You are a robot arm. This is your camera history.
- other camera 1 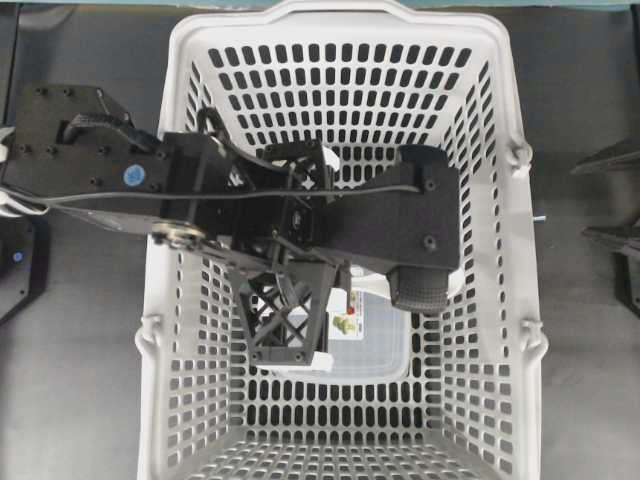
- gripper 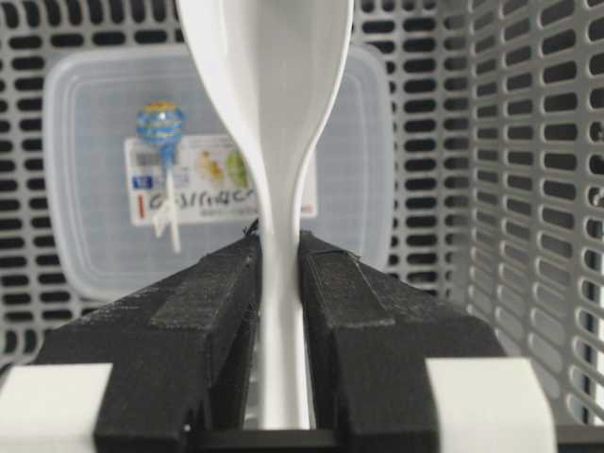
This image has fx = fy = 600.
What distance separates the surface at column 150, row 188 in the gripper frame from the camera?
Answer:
37.0 cm
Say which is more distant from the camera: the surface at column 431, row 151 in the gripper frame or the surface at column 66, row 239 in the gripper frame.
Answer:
the surface at column 431, row 151 in the gripper frame
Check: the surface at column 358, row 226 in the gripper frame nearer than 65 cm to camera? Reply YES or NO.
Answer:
YES
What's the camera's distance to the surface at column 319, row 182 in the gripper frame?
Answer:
37.5 cm
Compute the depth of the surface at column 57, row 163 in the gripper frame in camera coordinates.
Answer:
36.0 cm
